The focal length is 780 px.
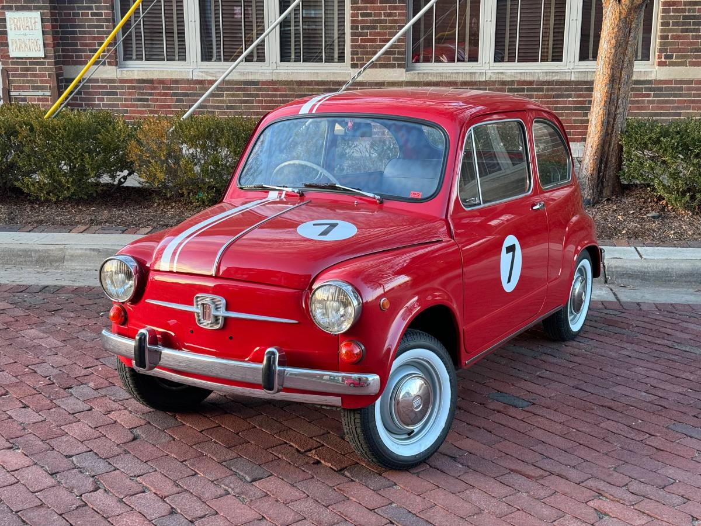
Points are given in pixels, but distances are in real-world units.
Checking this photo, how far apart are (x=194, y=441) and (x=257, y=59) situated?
31.9 feet

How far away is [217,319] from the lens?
358 centimetres

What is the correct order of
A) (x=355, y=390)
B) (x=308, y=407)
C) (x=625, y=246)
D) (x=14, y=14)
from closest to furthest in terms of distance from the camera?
(x=355, y=390)
(x=308, y=407)
(x=625, y=246)
(x=14, y=14)

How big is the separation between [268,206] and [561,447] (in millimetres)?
2017

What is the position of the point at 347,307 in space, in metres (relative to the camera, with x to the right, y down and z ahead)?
(-0.01, 0.19, 3.33)

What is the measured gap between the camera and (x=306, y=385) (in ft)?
11.1

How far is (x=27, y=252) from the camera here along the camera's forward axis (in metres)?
7.32

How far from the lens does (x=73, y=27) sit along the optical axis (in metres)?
12.5

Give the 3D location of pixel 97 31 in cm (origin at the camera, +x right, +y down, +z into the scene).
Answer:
(-406, -372, 1248)

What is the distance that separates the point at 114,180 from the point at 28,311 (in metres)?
3.12

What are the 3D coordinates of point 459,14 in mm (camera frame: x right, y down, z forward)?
(1736, -3961, 12375)

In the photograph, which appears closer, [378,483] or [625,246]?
[378,483]

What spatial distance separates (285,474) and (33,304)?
3.48 meters

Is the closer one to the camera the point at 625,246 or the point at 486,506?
the point at 486,506

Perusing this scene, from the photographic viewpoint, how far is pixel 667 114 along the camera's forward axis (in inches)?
480

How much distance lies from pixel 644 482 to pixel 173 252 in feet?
8.13

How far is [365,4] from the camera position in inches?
477

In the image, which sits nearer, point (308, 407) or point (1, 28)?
point (308, 407)

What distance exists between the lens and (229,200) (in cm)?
466

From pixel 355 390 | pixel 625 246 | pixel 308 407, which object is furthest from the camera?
pixel 625 246

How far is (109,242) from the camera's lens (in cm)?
742

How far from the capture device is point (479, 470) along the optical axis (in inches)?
147

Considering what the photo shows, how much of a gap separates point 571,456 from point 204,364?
187 centimetres
